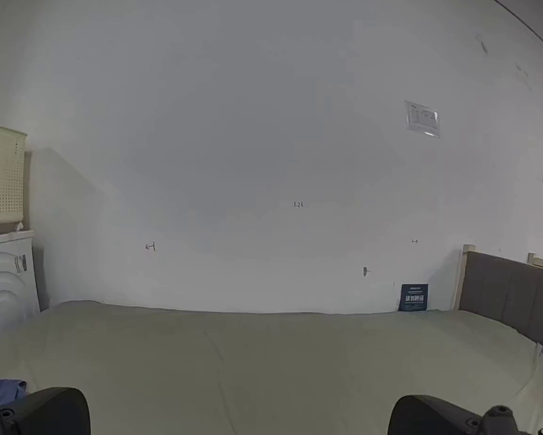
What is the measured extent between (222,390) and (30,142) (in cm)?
152.7

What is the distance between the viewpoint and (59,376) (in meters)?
0.43

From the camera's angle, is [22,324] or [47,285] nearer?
[22,324]

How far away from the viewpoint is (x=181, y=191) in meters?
1.11

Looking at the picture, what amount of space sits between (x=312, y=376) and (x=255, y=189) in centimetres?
78.0

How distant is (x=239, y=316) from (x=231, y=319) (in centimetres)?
4.5

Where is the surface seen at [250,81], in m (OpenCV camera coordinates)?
(-0.079, -0.629, 1.141)

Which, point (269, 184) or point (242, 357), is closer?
point (242, 357)

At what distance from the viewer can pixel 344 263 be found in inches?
46.79

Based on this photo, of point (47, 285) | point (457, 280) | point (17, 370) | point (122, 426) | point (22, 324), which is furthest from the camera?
point (457, 280)

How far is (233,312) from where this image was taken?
1.12m

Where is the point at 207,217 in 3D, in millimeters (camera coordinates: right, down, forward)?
(-270, -2, 1122)

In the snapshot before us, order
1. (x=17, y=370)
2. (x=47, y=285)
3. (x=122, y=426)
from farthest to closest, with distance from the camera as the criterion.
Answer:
(x=47, y=285) > (x=17, y=370) > (x=122, y=426)

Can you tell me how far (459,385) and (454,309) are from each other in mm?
851

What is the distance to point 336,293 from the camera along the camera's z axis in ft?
3.88

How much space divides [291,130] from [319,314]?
0.82 metres

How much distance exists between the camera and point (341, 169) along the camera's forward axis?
3.903ft

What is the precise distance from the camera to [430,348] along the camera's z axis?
74.9 cm

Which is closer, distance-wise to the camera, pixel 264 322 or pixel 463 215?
pixel 264 322

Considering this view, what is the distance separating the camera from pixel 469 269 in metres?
1.15

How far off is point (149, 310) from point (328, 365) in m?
0.77

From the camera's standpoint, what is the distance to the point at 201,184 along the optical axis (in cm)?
111.9

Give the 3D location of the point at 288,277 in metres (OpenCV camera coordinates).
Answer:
(0.079, 0.264, 1.158)
